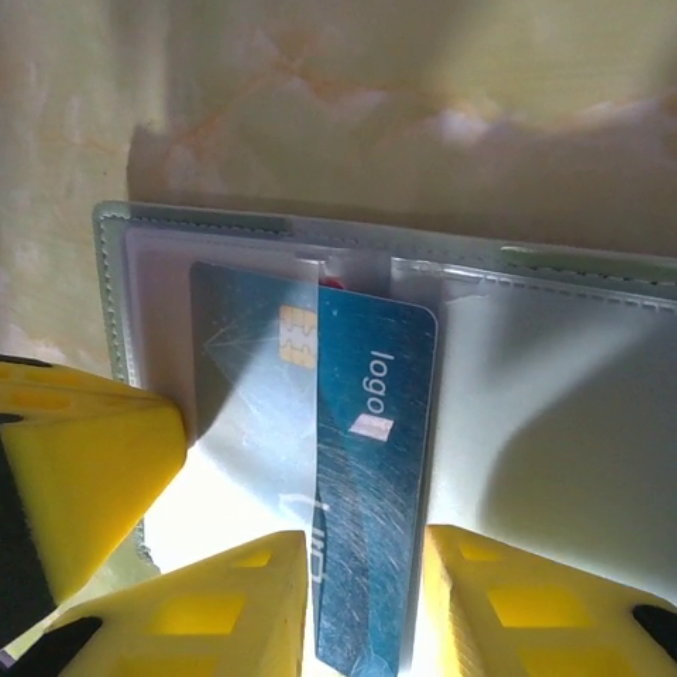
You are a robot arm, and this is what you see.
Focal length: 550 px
**Question:** In an upside-down mirrored copy of this picture, flipped only top to bottom, which half holds the part of the card holder @ column 619, row 422: right or left?
**Answer:** right

**Question:** Moving the card holder @ column 619, row 422 which way, left or right, would make it less off-centre in the picture?
**Answer:** left

